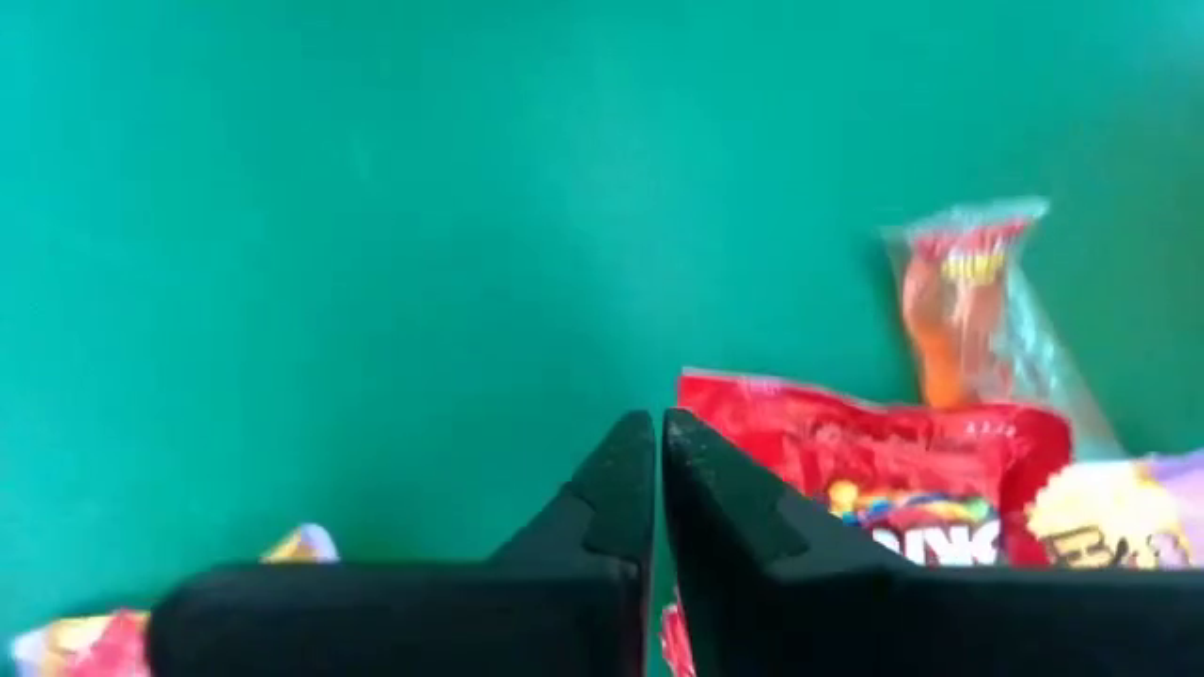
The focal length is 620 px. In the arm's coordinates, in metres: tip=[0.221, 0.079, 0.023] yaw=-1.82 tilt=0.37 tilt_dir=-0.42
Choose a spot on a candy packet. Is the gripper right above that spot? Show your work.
Candy packet: at (992, 356)
Where the gripper would land: (640, 417)
Gap right in the image ≈ 0.084 m
Gap up in the image ≈ 0.014 m
Image right, in the arm's axes = (cos(yaw), sin(yaw)) = (cos(-1.82), sin(-1.82)) = (-0.247, -0.969)
Image up, in the arm's axes = (-sin(yaw), cos(yaw)) = (0.969, -0.247)
Move = gap right × image right + gap up × image up = 0.084 × (-0.247, -0.969) + 0.014 × (0.969, -0.247) = (-0.007, -0.085) m
Target = tip + move = (0.221, 0.079) + (-0.007, -0.085) = (0.214, -0.006) m
Distance to move = √((-0.007)² + (-0.085)²) = 0.085 m
Lined up (within 0.02 m)? 0.085 ≥ 0.02, so no
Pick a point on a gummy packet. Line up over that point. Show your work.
Gummy packet: at (1118, 508)
Where the gripper would land: (640, 417)
Gap right in the image ≈ 0.096 m
Gap up in the image ≈ -0.016 m
Image right, in the arm's axes = (cos(yaw), sin(yaw)) = (cos(-1.82), sin(-1.82)) = (-0.247, -0.969)
Image up, in the arm's axes = (-sin(yaw), cos(yaw)) = (0.969, -0.247)
Move = gap right × image right + gap up × image up = 0.096 × (-0.247, -0.969) + (-0.016) × (0.969, -0.247) = (-0.039, -0.089) m
Target = tip + move = (0.221, 0.079) + (-0.039, -0.089) = (0.182, -0.010) m
Distance to move = √((-0.039)² + (-0.089)²) = 0.097 m
Lined up already (within 0.02 m)? 0.097 ≥ 0.02, so no
